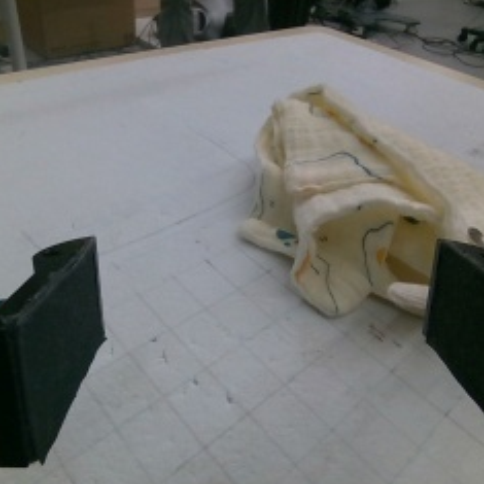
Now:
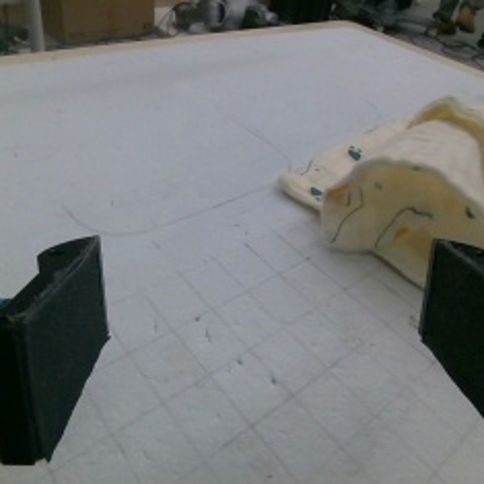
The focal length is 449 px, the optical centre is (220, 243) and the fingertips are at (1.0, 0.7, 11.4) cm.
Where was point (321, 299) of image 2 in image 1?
[280, 312]
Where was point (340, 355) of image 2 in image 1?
[298, 369]
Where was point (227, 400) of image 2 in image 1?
[181, 422]
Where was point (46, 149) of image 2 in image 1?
[8, 173]
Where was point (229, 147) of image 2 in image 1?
[194, 161]
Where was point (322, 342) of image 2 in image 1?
[280, 357]
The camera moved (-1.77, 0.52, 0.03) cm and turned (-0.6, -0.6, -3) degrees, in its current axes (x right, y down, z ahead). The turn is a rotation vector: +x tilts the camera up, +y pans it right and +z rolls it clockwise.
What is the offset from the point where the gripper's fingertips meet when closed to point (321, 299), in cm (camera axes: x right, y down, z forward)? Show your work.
In image 1: (280, 312)
Lens distortion: small
Without the rotation = (280, 312) rotated by (0.6, 0.6, 3) degrees = (281, 310)
Parallax in x = 281 - 321 = -40 px
Pixels from centre = 281 - 220 = 61 px
Depth = (focal length * move right - pixels from centre * move ahead) / parallax = (449 * (-1.77) - 61 * 0.03) / (-40) = (-794.73 - 1.83) / (-40) = -796.56 / (-40) = 19.9 cm
Right of the camera = (x - centre x) * depth / focal length = (321 - 220) * 19.9 / 449 = 4.5 cm
Down from the camera = (y - centre y) * depth / focal length = (299 - 243) * 19.9 / 449 = 2.5 cm
From the fingertips = (right, down, depth) - fingertips = (4.5, 2.5, 19.9) - (1.0, 0.7, 11.4) = (3.5, 1.8, 8.5) cm
If I closed now, would that point be between the fingertips? no
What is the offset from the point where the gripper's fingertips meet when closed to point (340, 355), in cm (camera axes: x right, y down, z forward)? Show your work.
In image 1: (298, 369)
Lens distortion: small
Without the rotation = (298, 369) rotated by (0.6, 0.6, 3) degrees = (296, 368)
Parallax in x = 296 - 340 = -44 px
Pixels from centre = 296 - 220 = 76 px
Depth = (focal length * move right - pixels from centre * move ahead) / parallax = (449 * (-1.77) - 76 * 0.03) / (-44) = (-794.73 - 2.28) / (-44) = -797.01 / (-44) = 18.1 cm
Right of the camera = (x - centre x) * depth / focal length = (340 - 220) * 18.1 / 449 = 4.8 cm
Down from the camera = (y - centre y) * depth / focal length = (355 - 243) * 18.1 / 449 = 4.5 cm
From the fingertips = (right, down, depth) - fingertips = (4.8, 4.5, 18.1) - (1.0, 0.7, 11.4) = (3.8, 3.8, 6.7) cm
If I closed now, would that point be between the fingertips? no
